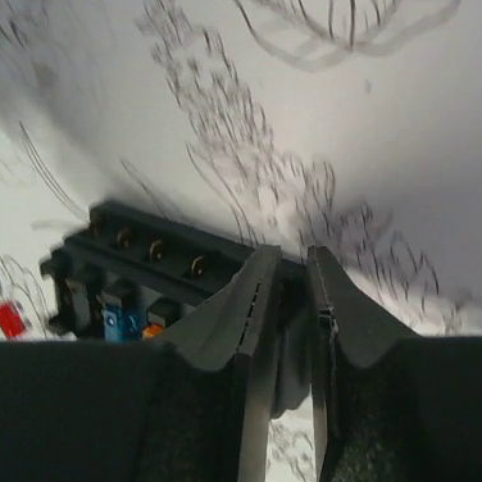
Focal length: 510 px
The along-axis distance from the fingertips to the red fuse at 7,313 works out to 3.4 cm.
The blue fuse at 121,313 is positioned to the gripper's left.
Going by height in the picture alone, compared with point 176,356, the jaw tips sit higher.
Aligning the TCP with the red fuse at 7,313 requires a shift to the left.
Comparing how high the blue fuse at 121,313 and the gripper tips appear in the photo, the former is lower.
